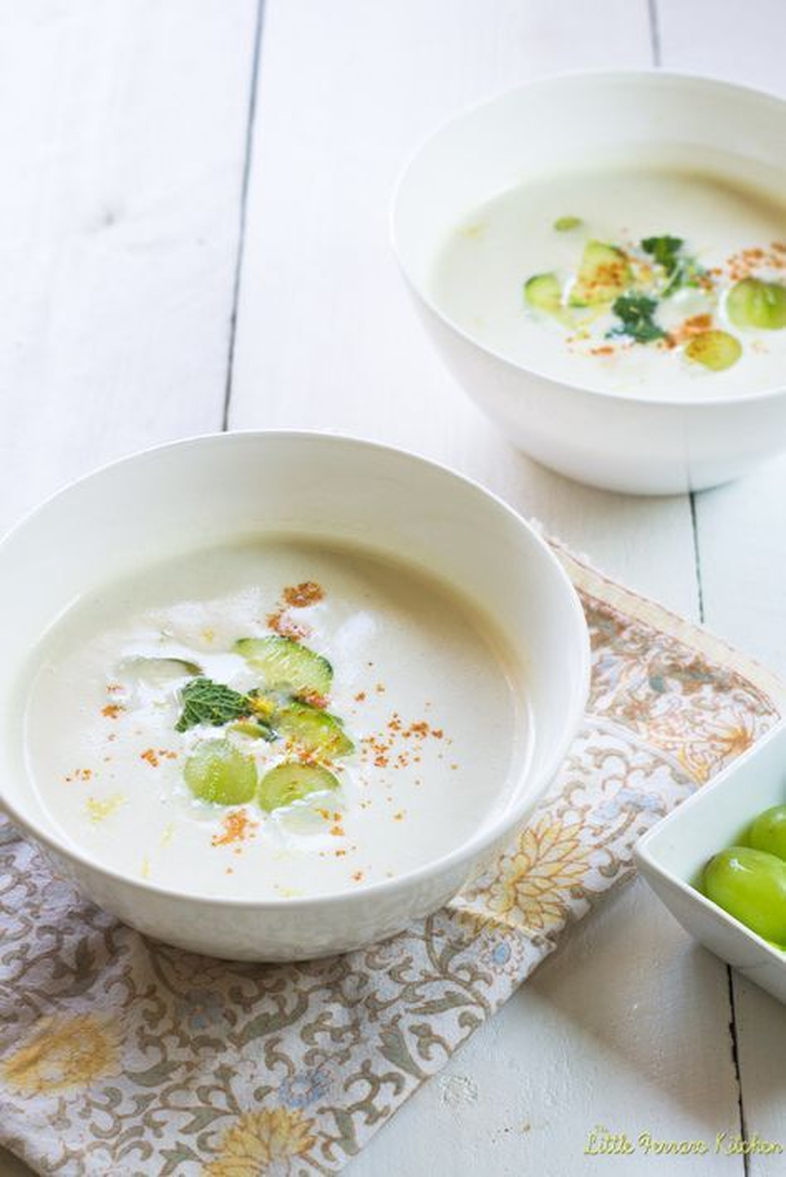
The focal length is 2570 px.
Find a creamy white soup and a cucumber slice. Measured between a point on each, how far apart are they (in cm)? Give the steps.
Creamy white soup: at (274, 723), depth ~ 67.2 cm
Cucumber slice: at (287, 663), depth ~ 69.0 cm
Offset across the image ~ 1.5 cm
Depth offset = 69.0 - 67.2 = 1.8 cm
Total distance = sqrt(offset across the image**2 + depth offset**2) = sqrt(1.5**2 + 1.8**2) = 2.3 cm
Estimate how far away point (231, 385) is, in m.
0.869
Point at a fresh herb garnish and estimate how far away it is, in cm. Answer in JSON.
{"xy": [211, 705], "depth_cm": 67.5}
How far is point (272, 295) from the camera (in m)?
0.909
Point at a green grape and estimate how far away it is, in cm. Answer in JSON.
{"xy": [292, 783], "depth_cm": 65.6}
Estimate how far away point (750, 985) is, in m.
0.662
